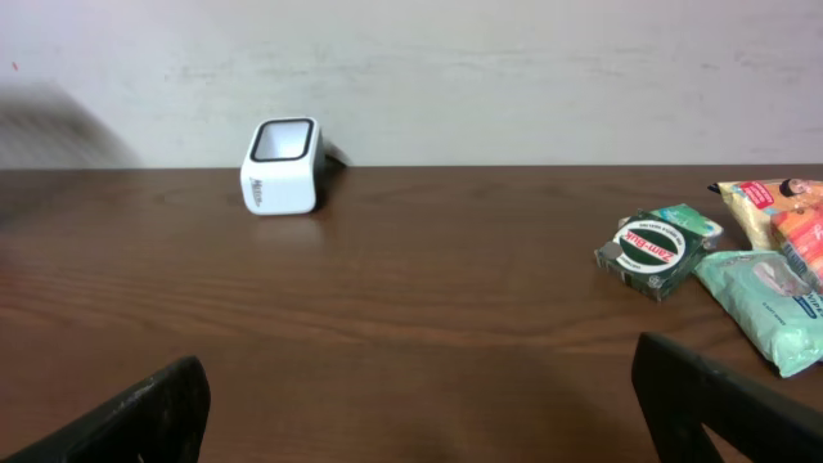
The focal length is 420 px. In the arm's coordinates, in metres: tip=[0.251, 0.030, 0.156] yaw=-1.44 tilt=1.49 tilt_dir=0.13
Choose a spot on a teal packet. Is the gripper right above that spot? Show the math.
Teal packet: pixel (769, 301)
Where the gripper would land: below the picture
Gap right in the picture ≈ 0.252 m
Gap up in the picture ≈ 0.167 m
Picture right, in the arm's axes = (cos(yaw), sin(yaw)) = (cos(-1.44), sin(-1.44)) = (0.130, -0.991)
Picture up, in the arm's axes = (-sin(yaw), cos(yaw)) = (0.991, 0.130)
Move = gap right · picture right + gap up · picture up = 0.252 · (0.130, -0.991) + 0.167 · (0.991, 0.130) = (0.198, -0.228) m
New position = tip + move = (0.251, 0.030) + (0.198, -0.228) = (0.449, -0.198) m
Length of the move = √(0.198² + (-0.228)²) = 0.302 m
Lined up (within 0.02 m)? 0.302 ≥ 0.02, so no
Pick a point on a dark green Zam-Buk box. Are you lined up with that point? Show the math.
Dark green Zam-Buk box: pixel (652, 255)
Where the gripper would land: below the picture
Gap right in the picture ≈ 0.201 m
Gap up in the picture ≈ 0.230 m
Picture right, in the arm's axes = (cos(yaw), sin(yaw)) = (cos(-1.44), sin(-1.44)) = (0.130, -0.991)
Picture up, in the arm's axes = (-sin(yaw), cos(yaw)) = (0.991, 0.130)
Move = gap right · picture right + gap up · picture up = 0.201 · (0.130, -0.991) + 0.230 · (0.991, 0.130) = (0.254, -0.169) m
New position = tip + move = (0.251, 0.030) + (0.254, -0.169) = (0.505, -0.139) m
Length of the move = √(0.254² + (-0.169)²) = 0.305 m
Lined up (within 0.02 m)? 0.305 ≥ 0.02, so no
